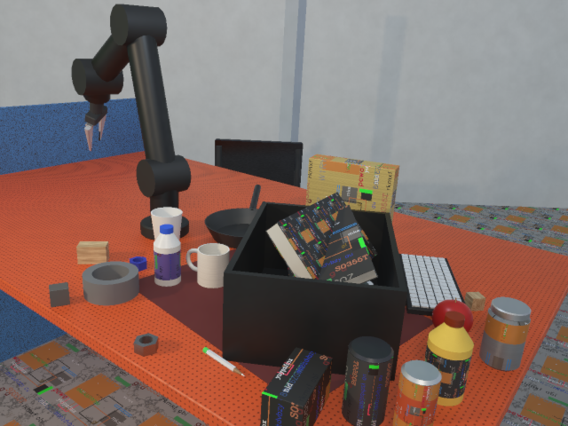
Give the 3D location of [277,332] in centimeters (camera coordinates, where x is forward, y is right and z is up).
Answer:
(86.9, -1.1, -20.3)

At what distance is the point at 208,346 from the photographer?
0.94 m

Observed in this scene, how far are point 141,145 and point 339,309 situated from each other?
5.919 ft

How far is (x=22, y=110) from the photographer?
192.6 cm

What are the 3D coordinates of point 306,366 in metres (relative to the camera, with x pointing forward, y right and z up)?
(0.773, 0.034, -0.233)

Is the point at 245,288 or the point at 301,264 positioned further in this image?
the point at 301,264

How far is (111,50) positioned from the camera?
4.521 ft

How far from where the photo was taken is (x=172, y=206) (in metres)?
1.41

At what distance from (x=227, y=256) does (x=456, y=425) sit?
586mm

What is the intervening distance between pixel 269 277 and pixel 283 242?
0.12 metres

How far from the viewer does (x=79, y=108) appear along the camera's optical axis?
2109 millimetres

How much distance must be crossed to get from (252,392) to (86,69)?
103.4 centimetres

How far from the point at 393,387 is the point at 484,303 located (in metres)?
0.38

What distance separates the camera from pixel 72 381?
2.01 metres

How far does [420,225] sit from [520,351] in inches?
29.73

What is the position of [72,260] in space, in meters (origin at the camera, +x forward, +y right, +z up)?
(1.252, -0.518, -0.116)

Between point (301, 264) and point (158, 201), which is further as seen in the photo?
point (158, 201)

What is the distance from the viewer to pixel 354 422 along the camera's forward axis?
29.82 inches

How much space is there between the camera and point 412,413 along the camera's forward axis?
67.5 centimetres

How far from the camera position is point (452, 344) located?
2.592 feet

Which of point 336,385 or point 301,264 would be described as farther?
point 301,264

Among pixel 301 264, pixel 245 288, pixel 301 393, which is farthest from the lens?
pixel 301 264

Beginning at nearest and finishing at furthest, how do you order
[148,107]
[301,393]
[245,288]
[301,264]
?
[301,393] → [245,288] → [301,264] → [148,107]
